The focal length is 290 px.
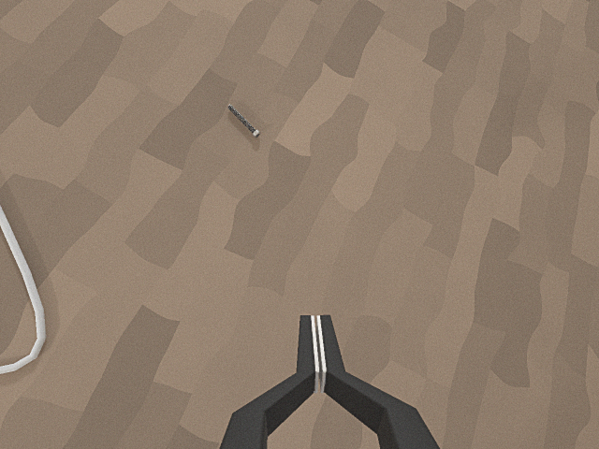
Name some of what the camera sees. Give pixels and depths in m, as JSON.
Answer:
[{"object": "bolt", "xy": [244, 121], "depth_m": 0.222}]

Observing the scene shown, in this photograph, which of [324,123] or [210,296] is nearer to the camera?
[210,296]

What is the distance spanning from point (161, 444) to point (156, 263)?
0.342 ft

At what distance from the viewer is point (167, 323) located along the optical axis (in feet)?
0.600

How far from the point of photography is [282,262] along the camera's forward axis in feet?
0.675

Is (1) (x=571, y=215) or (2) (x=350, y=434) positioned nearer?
(2) (x=350, y=434)

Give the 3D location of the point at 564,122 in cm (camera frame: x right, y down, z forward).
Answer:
(26.5, -10.2, 29.3)

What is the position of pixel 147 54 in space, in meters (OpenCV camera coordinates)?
(-0.117, -0.130, 0.225)

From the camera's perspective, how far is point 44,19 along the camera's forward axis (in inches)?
8.51

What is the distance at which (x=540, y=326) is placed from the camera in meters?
0.232

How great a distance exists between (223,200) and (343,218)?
0.295 ft

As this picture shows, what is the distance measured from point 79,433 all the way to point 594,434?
34.9 centimetres

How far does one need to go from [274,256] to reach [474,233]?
16.7 cm

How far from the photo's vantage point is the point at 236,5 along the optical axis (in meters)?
0.252

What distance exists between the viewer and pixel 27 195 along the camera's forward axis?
18.6cm

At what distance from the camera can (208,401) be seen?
0.580 feet

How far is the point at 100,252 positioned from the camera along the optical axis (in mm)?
186

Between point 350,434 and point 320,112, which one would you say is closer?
point 350,434
